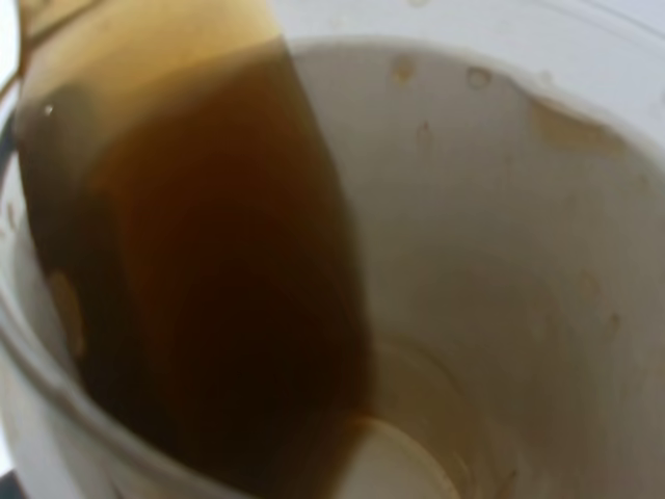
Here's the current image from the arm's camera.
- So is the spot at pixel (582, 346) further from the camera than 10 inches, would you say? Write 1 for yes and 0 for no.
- 0
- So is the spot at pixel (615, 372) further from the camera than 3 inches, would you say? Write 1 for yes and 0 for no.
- 1
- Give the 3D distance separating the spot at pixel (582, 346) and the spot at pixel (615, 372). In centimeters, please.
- Roughly 1.1 centimeters in a straight line.
